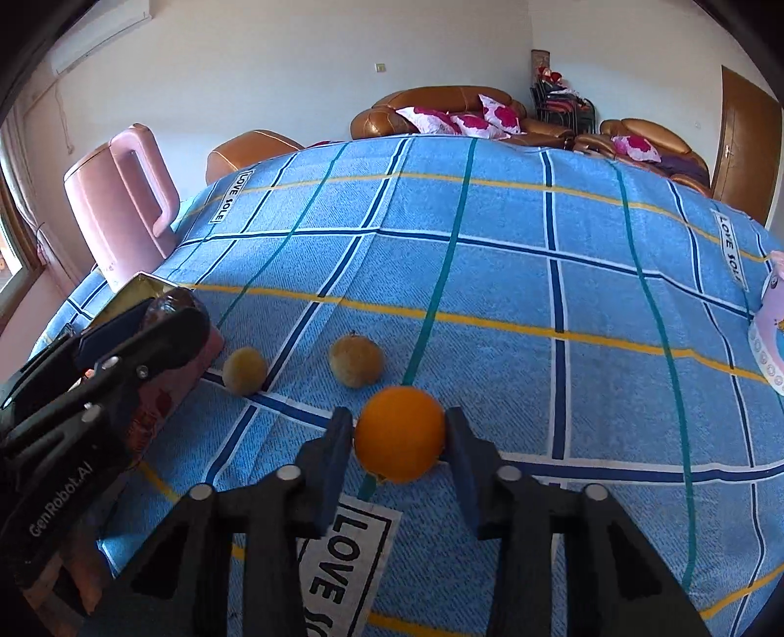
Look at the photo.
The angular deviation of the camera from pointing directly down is 45°.
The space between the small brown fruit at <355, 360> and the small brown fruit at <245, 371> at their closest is 40 mm.
